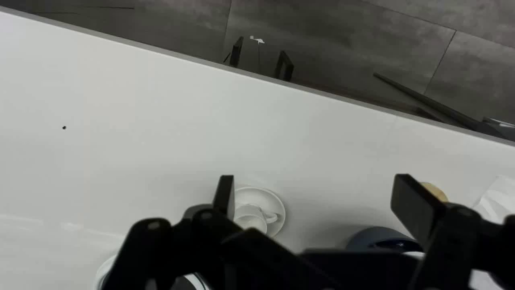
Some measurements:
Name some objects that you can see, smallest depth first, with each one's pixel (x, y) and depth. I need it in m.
- white plastic bag: [498, 202]; 0.524 m
- white saucer: [267, 200]; 0.528 m

